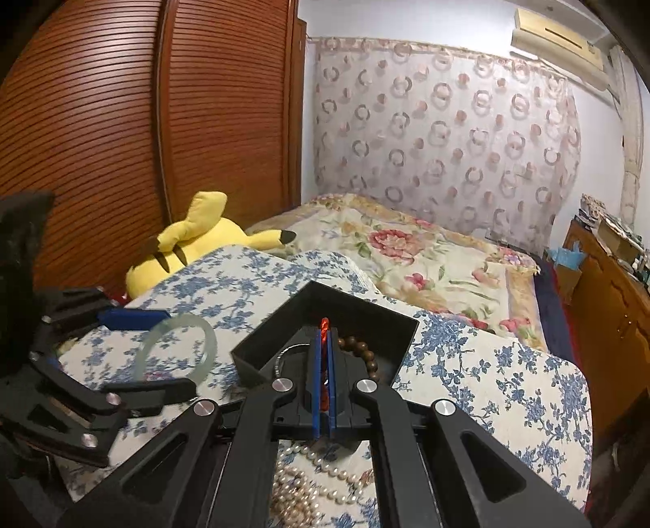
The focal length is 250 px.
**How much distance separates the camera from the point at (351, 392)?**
Estimated at 7.8 centimeters.

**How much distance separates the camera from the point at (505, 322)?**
Estimated at 66.7 centimeters.

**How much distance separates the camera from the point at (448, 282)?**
Estimated at 87.3 centimeters.

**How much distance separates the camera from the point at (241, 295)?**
Estimated at 34.7 centimeters.

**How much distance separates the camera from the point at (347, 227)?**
Estimated at 120.0 centimeters.

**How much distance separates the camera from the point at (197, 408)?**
Estimated at 6.3 centimeters.

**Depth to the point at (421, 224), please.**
It's 128.8 centimeters away.

